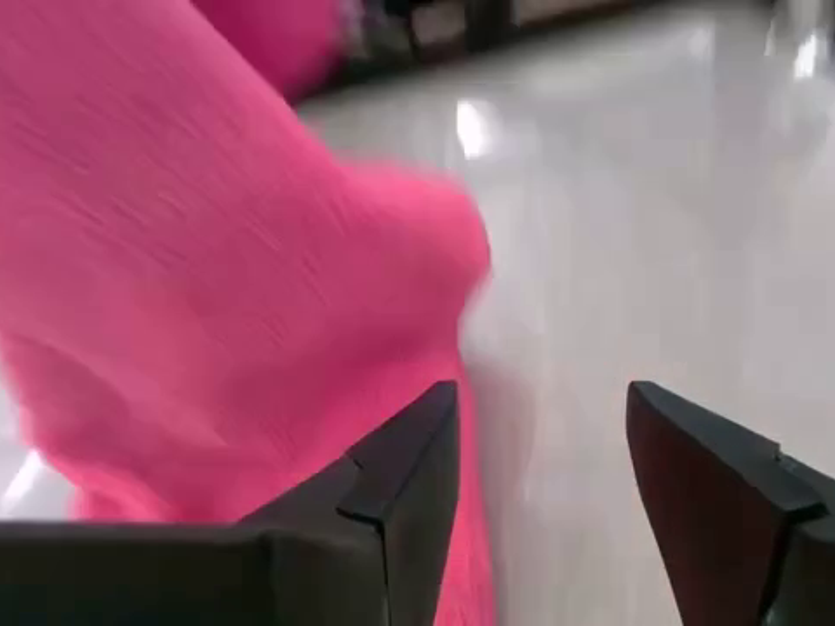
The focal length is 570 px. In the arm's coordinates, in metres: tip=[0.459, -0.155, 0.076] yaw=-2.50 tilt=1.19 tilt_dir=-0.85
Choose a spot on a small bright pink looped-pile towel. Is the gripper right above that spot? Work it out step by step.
Small bright pink looped-pile towel: pixel (223, 279)
Spot straight below the gripper: (586, 576)
Gap right in the image ≈ -0.075 m
Gap up in the image ≈ 0.041 m
Image right, in the arm's axes = (cos(yaw), sin(yaw)) = (cos(-2.50), sin(-2.50)) = (-0.801, -0.598)
Image up, in the arm's axes = (-sin(yaw), cos(yaw)) = (0.598, -0.801)
Move = gap right × image right + gap up × image up = -0.075 × (-0.801, -0.598) + 0.041 × (0.598, -0.801) = (0.085, 0.012) m
New position = tip + move = (0.459, -0.155) + (0.085, 0.012) = (0.544, -0.143) m
Distance to move = √(0.085² + 0.012²) = 0.086 m
Lined up (within 0.02 m)? 0.086 ≥ 0.02, so no
